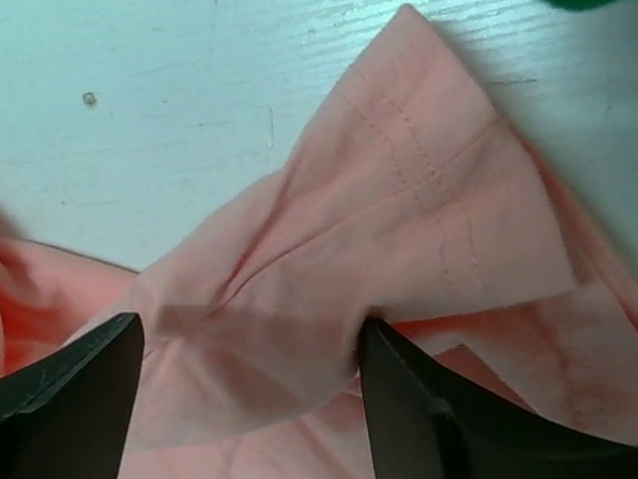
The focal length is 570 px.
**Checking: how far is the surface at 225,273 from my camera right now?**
Close to 16 cm.

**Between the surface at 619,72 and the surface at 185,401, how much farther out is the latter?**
It's 4 cm deeper.

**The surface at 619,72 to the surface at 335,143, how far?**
That's roughly 7 cm.

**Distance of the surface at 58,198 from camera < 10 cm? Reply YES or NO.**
NO

